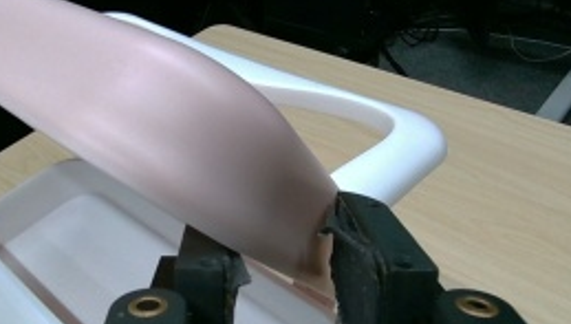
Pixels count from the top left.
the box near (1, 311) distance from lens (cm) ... 24
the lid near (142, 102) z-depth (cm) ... 8
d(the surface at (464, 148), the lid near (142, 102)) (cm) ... 44
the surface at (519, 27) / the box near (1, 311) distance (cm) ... 205
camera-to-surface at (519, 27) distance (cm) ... 191
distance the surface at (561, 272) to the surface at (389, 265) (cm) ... 35
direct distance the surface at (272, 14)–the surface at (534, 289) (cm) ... 153
